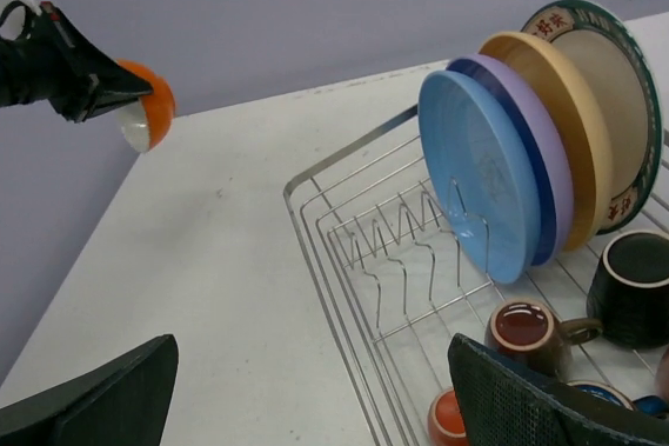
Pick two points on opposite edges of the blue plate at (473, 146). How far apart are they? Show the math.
True size ≈ 18.1 cm
Edges: (444, 71), (518, 277)
Size in pixels = √((518 − 444)² + (277 − 71)²) = 219 px
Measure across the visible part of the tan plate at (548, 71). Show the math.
True size ≈ 15.8 cm
Edges: (519, 32), (601, 223)
Size in pixels = √((601 − 519)² + (223 − 32)²) = 208 px
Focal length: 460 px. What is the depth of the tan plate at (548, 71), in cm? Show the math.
Distance = focal length × true size / size in pixels = 460 × 15.8 / 208 = 34.9 cm
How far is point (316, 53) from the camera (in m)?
0.800
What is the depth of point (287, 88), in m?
0.889
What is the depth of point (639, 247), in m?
0.325
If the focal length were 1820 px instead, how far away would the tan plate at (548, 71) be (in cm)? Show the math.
Distance = focal length × true size / size in pixels = 1820 × 15.8 / 208 = 138.2 cm
